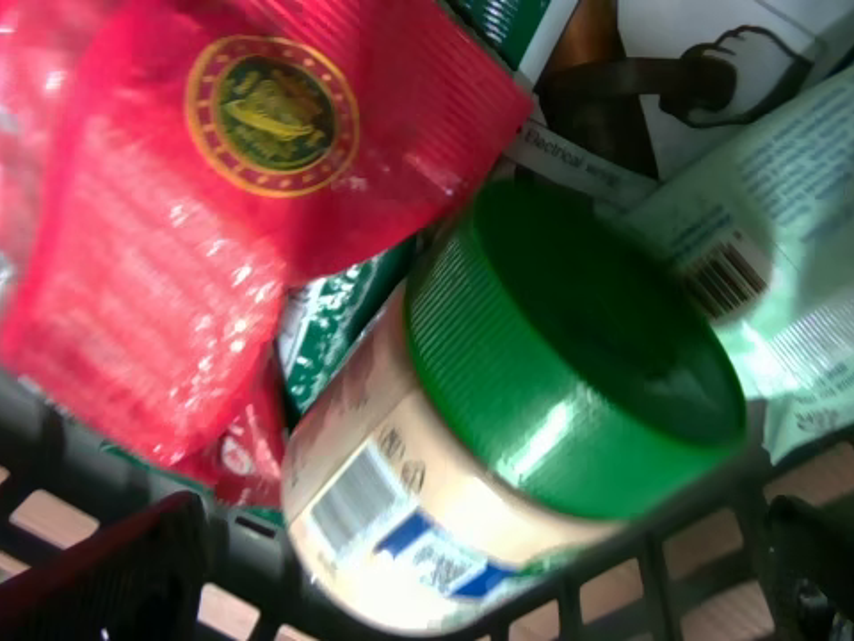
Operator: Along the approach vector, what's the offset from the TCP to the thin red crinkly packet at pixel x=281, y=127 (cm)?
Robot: about 3.7 centimeters
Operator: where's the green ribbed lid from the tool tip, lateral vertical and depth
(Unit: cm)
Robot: right by 1.5 centimeters, up by 2.9 centimeters, forward by 0.0 centimeters
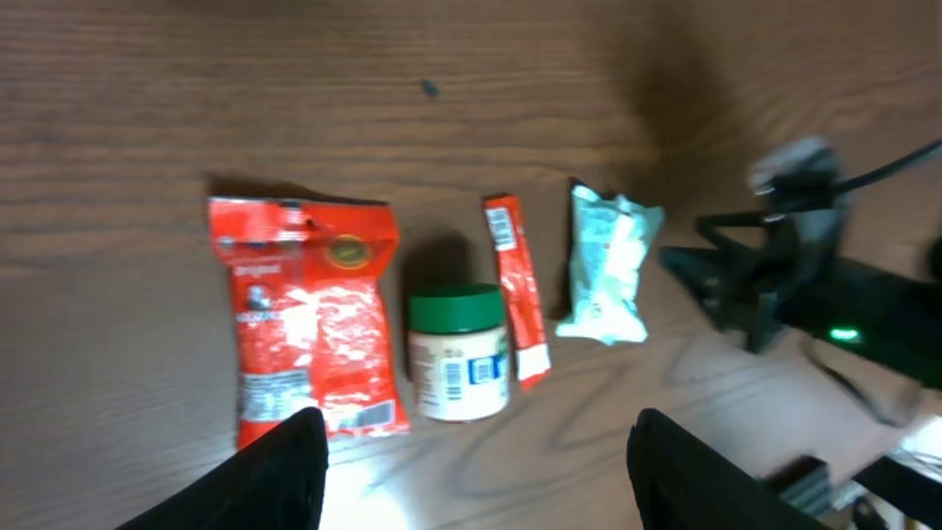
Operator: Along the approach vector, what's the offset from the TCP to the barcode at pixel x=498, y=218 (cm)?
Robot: about 28.3 centimeters
